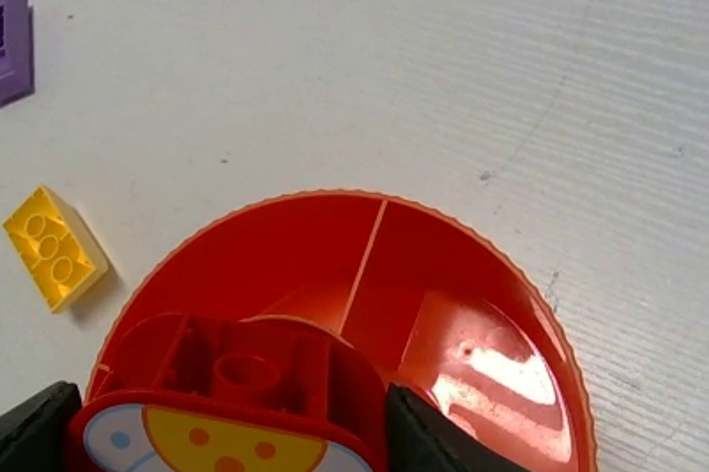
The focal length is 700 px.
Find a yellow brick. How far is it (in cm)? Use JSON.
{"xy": [62, 257], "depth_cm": 33.8}
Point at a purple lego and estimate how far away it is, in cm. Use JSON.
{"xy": [0, 30], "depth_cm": 39.8}
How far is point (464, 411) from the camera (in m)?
0.242
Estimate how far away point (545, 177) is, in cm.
27.2
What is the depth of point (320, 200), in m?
0.206
